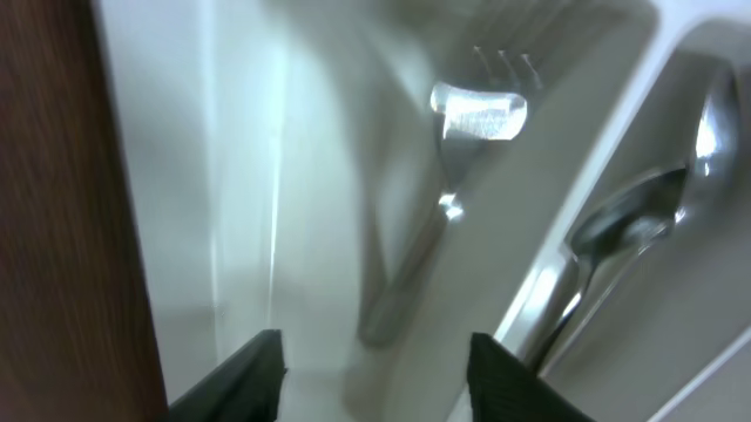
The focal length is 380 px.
Which edge of the photo, left or right, is the spoon near (640,217) nearer to?

right

If the fork near (440,223) got shoved toward the spoon near (640,217), would it move to the right from the camera's view?

yes

